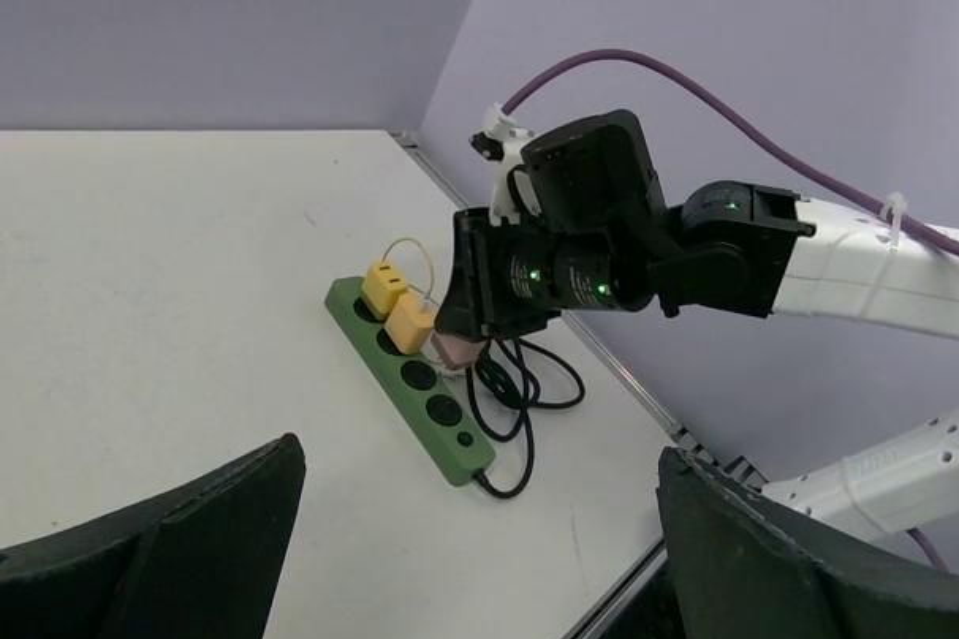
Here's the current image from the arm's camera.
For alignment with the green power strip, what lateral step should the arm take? 3.0 inches left.
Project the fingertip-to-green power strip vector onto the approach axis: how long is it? 11.2 inches.
